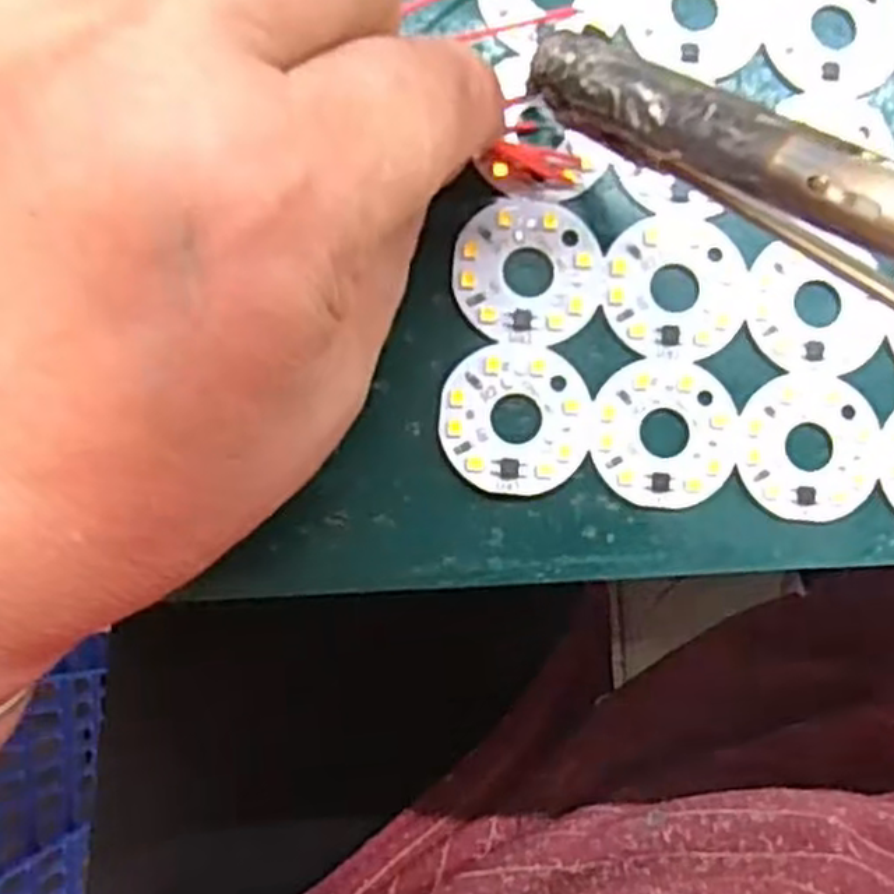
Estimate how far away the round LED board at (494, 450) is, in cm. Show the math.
Opposite edges: (438, 420), (592, 420)
Physical size ≈ 3.2 cm
Size in pixels = 592 - 438 = 154 px
Focal length ≈ 980 px
Distance from the camera = focal length × physical size / size in pixels = 980 × 3.2 / 154 = 20.4 cm
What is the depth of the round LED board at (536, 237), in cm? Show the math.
Opposite edges: (451, 271), (603, 271)
Physical size ≈ 3.1 cm
Size in pixels = 603 - 451 = 152 px
Distance from the camera = focal length × physical size / size in pixels = 980 × 3.1 / 152 = 20.0 cm
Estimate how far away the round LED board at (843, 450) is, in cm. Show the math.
Opposite edges: (808, 372), (809, 523)
Physical size ≈ 3.1 cm
Size in pixels = √((809 - 808)² + (523 - 372)²) = 151 px
Distance from the camera = focal length × physical size / size in pixels = 980 × 3.1 / 151 = 20.1 cm
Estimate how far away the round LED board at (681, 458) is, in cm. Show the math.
Opposite edges: (663, 359), (663, 510)
Physical size ≈ 3.1 cm
Size in pixels = 510 - 359 = 151 px
Distance from the camera = focal length × physical size / size in pixels = 980 × 3.1 / 151 = 20.1 cm
